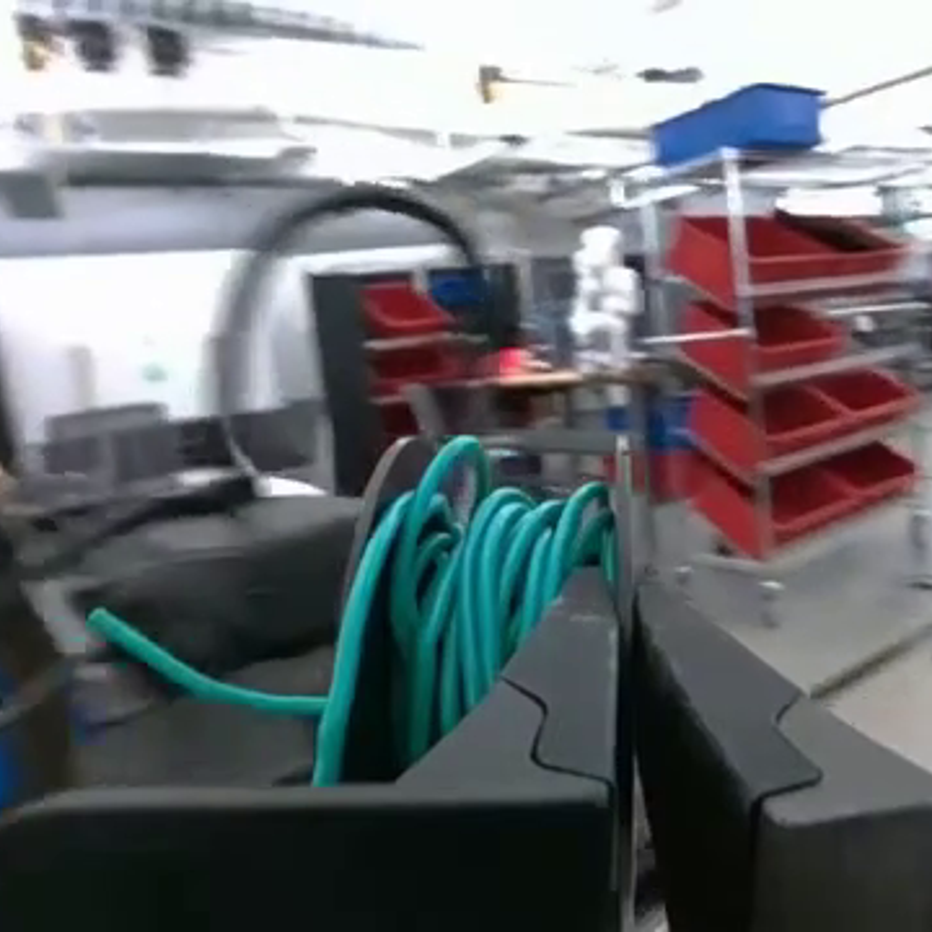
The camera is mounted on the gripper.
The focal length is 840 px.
The up/down move of the end effector in its own frame that lines it up with the teal coil is 0.5 cm up.
The lateral shift required before the jaws line up with the teal coil is 2.0 cm to the left.
